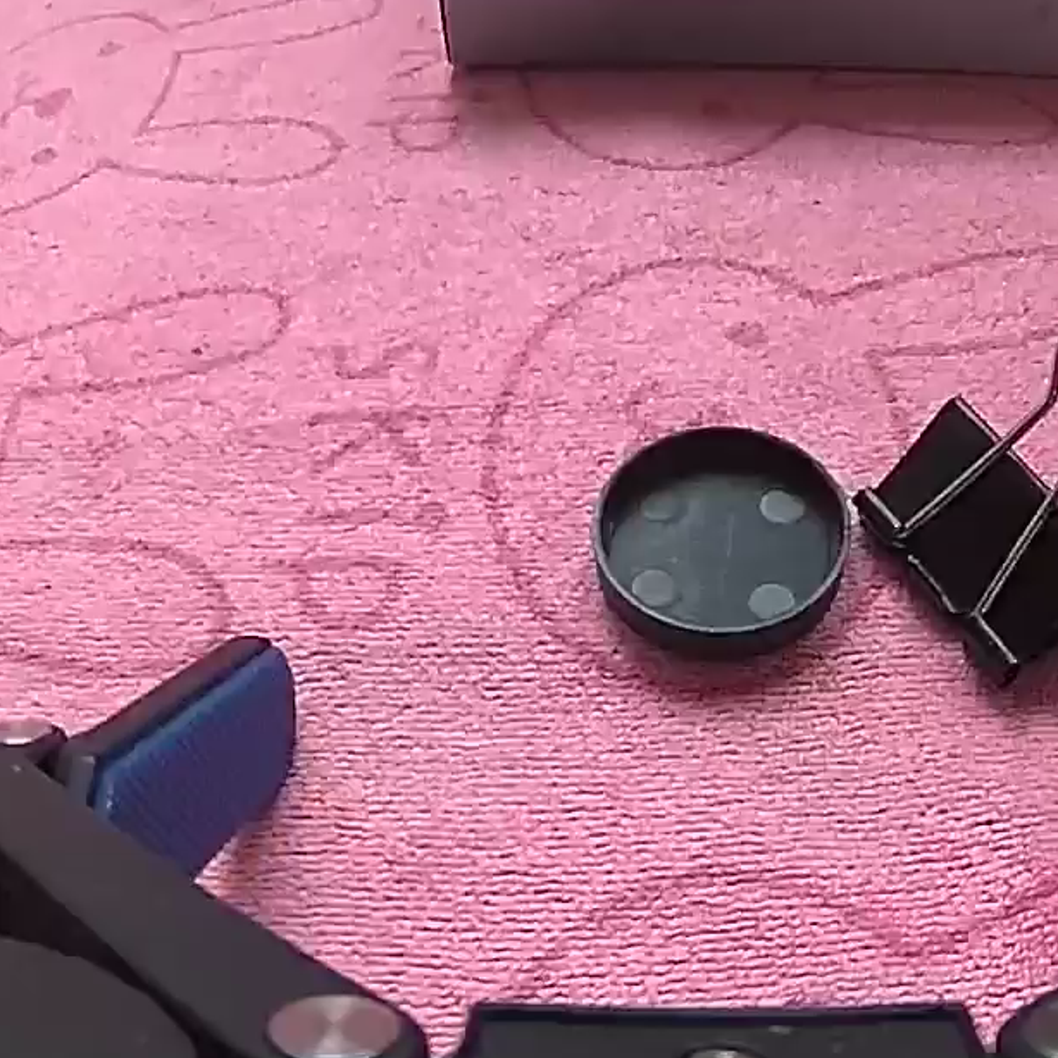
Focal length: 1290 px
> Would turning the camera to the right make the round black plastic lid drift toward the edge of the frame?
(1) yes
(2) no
2
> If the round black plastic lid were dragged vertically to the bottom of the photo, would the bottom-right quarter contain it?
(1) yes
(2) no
1
